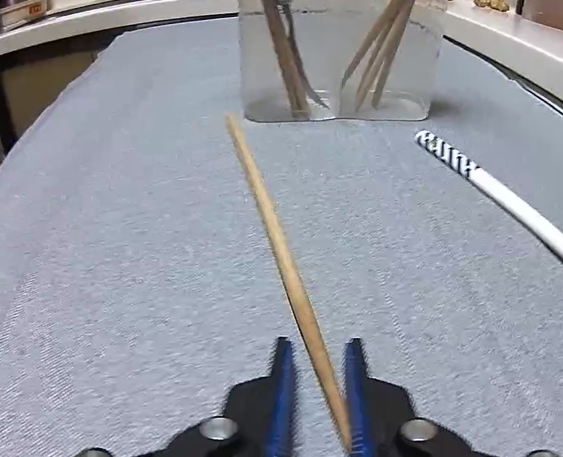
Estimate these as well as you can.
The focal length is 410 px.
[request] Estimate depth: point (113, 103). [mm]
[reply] 338 millimeters
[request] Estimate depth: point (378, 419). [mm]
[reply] 85 millimeters
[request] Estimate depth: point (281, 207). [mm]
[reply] 202 millimeters
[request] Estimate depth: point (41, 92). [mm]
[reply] 717 millimeters
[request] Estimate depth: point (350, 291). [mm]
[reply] 156 millimeters
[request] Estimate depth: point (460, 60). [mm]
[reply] 442 millimeters
